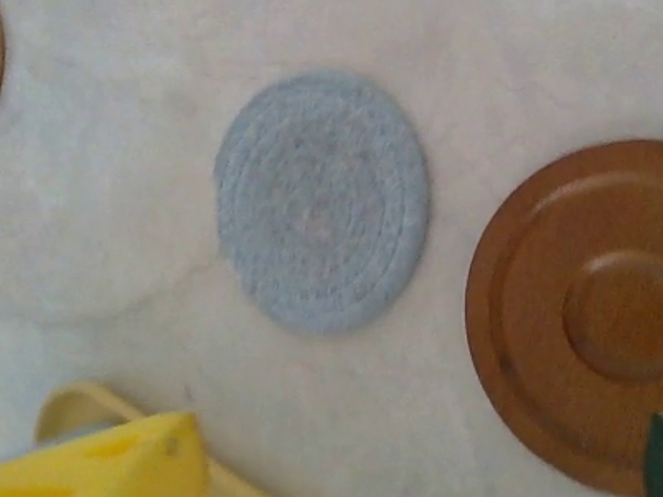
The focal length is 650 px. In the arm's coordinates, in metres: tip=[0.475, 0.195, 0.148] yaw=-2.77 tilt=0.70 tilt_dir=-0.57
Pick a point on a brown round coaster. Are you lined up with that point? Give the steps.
Brown round coaster: at (645, 281)
Going straight down, the gripper lands at: (604, 343)
Offset right in the image ≈ 0.013 m
Offset up in the image ≈ 0.020 m
Image right, in the arm's axes = (cos(yaw), sin(yaw)) = (cos(-2.77), sin(-2.77)) = (-0.932, -0.363)
Image up, in the arm's axes = (-sin(yaw), cos(yaw)) = (0.363, -0.932)
Move = offset right × image right + offset up × image up = 0.013 × (-0.932, -0.363) + 0.020 × (0.363, -0.932) = (-0.005, -0.023) m
Target = tip + move = (0.475, 0.195) + (-0.005, -0.023) = (0.470, 0.172) m
Distance to move = √((-0.005)² + (-0.023)²) = 0.024 m
Lined up (within 0.02 m)? 0.024 ≥ 0.02, so no
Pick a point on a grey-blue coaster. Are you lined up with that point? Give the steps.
Grey-blue coaster: at (319, 162)
Going straight down, the gripper lands at: (604, 343)
Offset right in the image ≈ -0.111 m
Offset up in the image ≈ 0.067 m
Image right, in the arm's axes = (cos(yaw), sin(yaw)) = (cos(-2.77), sin(-2.77)) = (-0.932, -0.363)
Image up, in the arm's axes = (-sin(yaw), cos(yaw)) = (0.363, -0.932)
Move = offset right × image right + offset up × image up = -0.111 × (-0.932, -0.363) + 0.067 × (0.363, -0.932) = (0.128, -0.022) m
Target = tip + move = (0.475, 0.195) + (0.128, -0.022) = (0.603, 0.173) m
Distance to move = √(0.128² + (-0.022)²) = 0.130 m
Lined up (within 0.02 m)? 0.130 ≥ 0.02, so no
